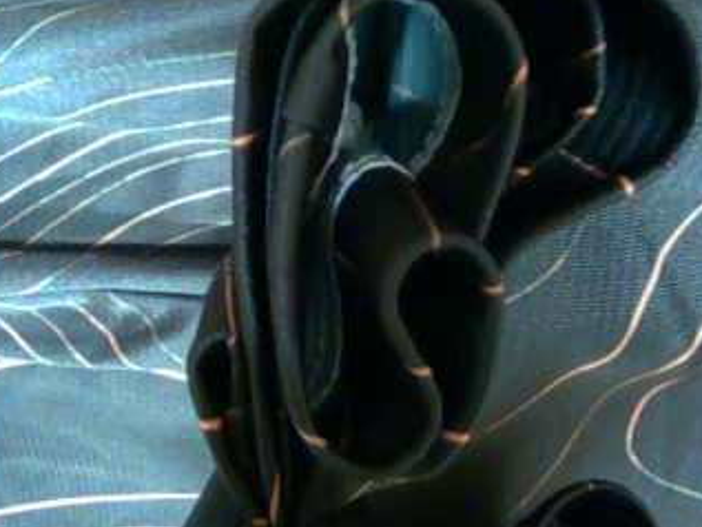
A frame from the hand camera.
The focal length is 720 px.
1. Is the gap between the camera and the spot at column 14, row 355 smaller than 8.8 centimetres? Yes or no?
no
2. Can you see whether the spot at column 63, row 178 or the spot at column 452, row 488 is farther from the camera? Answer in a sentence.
Comparing how far the spot at column 63, row 178 and the spot at column 452, row 488 are from the camera, the farther is the spot at column 452, row 488.
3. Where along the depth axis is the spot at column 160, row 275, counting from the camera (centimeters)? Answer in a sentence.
The range from the camera to the spot at column 160, row 275 is 15.9 centimetres.
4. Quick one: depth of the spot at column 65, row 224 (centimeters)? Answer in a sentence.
The depth of the spot at column 65, row 224 is 15.9 centimetres.
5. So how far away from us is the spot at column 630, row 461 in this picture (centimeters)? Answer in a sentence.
In camera coordinates, the spot at column 630, row 461 has a depth of 17.7 centimetres.
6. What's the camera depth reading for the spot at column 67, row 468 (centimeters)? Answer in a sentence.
Looking through the camera, the spot at column 67, row 468 is about 18.5 centimetres away.
